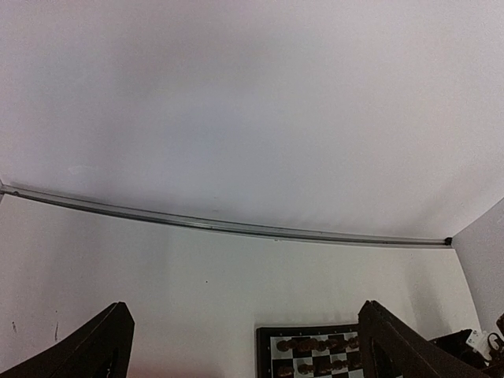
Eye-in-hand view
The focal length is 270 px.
Say whether the arm needs to shift left or right to align with the metal rail. Return JSON. Answer: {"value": "left"}
image from the wrist: is it up or down to get on the board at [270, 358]
Return JSON. Answer: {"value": "down"}
Tell me the along-axis distance from the gripper's tips to the board. I need it in cm. Return JSON. Answer: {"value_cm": 11.7}
Lateral offset direction of the board relative to the TCP: left or right? Return JSON. Answer: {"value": "right"}
